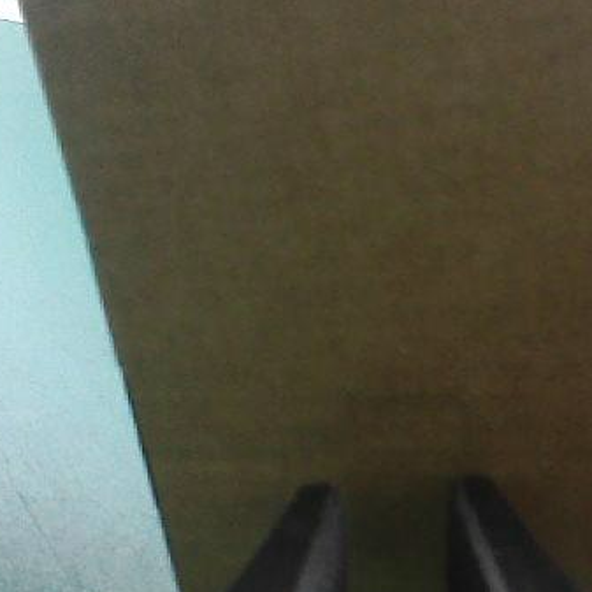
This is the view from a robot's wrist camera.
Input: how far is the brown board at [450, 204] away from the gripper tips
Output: 47 millimetres in a straight line.
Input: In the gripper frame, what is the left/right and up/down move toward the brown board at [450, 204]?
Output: Go 7 millimetres to the right and 46 millimetres up.
